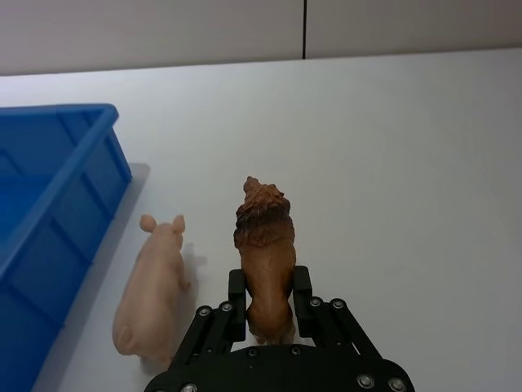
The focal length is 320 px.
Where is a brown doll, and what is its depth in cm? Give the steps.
Position in the image: (263, 237)
Edges: (241, 261), (295, 259)
Span in pixels = sqrt((295 - 241)^2 + (261 - 259)^2) = 54 px
Physical span: about 2.8 cm
Depth = focal length * physical span / span in pixels = 320 * 2.8 / 54 = 16.6 cm
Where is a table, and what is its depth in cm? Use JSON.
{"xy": [391, 163], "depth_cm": 31.3}
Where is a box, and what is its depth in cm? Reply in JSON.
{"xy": [57, 122], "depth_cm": 28.2}
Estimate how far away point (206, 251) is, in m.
0.255
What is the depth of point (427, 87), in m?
0.400
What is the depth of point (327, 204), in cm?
28.1
